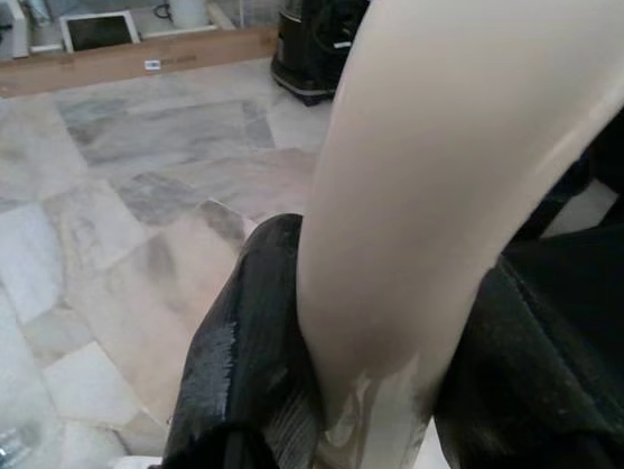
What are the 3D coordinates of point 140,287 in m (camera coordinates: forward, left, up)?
(0.966, 0.368, -0.114)

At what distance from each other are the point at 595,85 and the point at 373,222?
4.0 centimetres

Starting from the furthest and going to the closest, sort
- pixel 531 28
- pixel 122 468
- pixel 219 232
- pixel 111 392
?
pixel 219 232, pixel 111 392, pixel 122 468, pixel 531 28

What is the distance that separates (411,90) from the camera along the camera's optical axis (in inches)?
2.99

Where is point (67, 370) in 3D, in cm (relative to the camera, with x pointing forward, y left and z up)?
(83.5, 45.6, -25.4)

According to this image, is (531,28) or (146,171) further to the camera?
(146,171)

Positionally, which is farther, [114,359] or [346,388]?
[114,359]

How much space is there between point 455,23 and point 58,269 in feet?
3.572

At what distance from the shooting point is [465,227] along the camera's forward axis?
8.3 centimetres

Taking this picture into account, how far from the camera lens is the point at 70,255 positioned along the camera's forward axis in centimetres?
101.5

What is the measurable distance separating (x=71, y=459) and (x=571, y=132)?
0.882m

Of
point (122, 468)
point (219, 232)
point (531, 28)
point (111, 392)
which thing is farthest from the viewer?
point (219, 232)

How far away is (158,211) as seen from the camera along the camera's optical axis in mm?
1125

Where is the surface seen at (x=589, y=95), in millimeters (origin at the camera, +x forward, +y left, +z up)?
(70, -42, 21)

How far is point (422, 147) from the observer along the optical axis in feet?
0.255

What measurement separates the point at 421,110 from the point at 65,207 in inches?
47.99

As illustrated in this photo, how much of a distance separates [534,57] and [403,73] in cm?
1.9

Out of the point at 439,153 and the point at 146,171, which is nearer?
the point at 439,153

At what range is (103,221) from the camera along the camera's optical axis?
3.580 feet

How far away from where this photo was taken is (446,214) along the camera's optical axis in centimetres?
8.2

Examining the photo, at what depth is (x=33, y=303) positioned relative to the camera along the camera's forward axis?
0.924m

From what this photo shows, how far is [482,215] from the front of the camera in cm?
8.2

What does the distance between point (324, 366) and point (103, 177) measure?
127.4 centimetres
